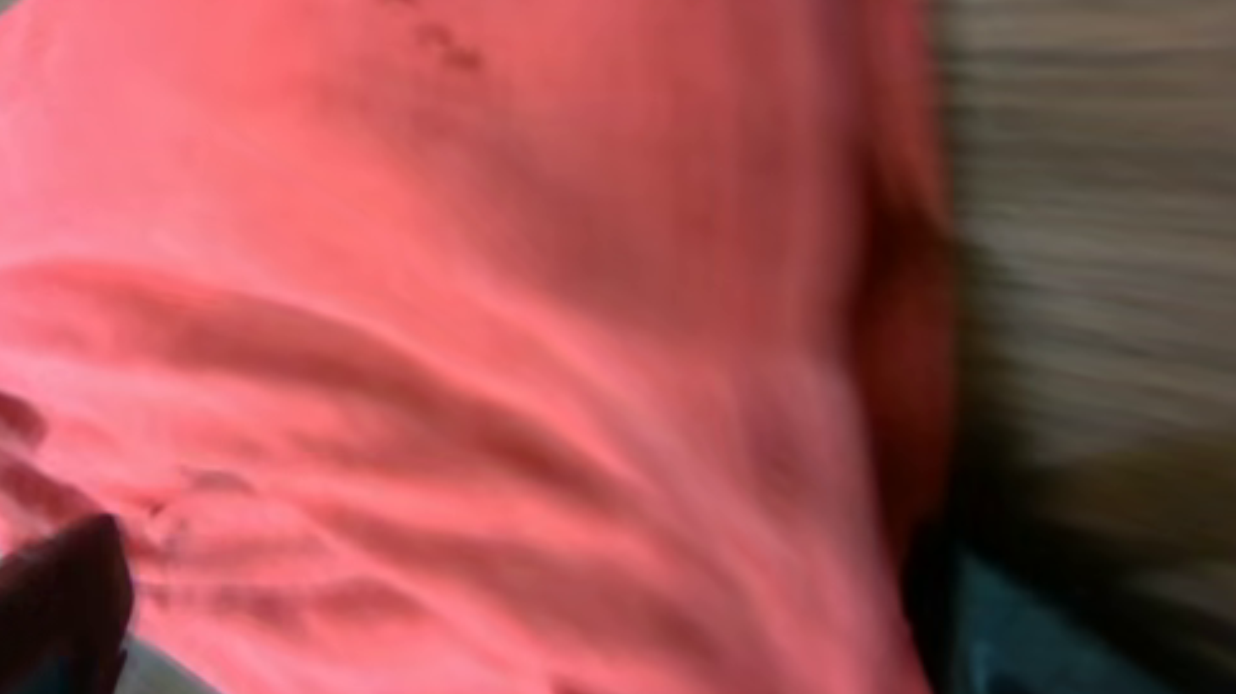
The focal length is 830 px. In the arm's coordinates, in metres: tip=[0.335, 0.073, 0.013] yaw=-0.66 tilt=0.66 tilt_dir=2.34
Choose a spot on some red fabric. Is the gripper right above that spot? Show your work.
Red fabric: pixel (390, 268)
Spot straight below the gripper: (645, 466)
Error right in the picture ≈ -0.050 m
Error up in the picture ≈ 0.017 m
Picture right, in the arm's axes = (cos(yaw), sin(yaw)) = (cos(-0.66), sin(-0.66)) = (0.790, -0.613)
Picture up, in the arm's axes = (-sin(yaw), cos(yaw)) = (0.613, 0.790)
Move = error right × picture right + error up × picture up = -0.050 × (0.790, -0.613) + 0.017 × (0.613, 0.790) = (-0.029, 0.044) m
Goal = tip + move = (0.335, 0.073) + (-0.029, 0.044) = (0.306, 0.117) m
Length of the move = √((-0.029)² + 0.044²) = 0.053 m
Lined up (within 0.02 m)? 0.053 ≥ 0.02, so no
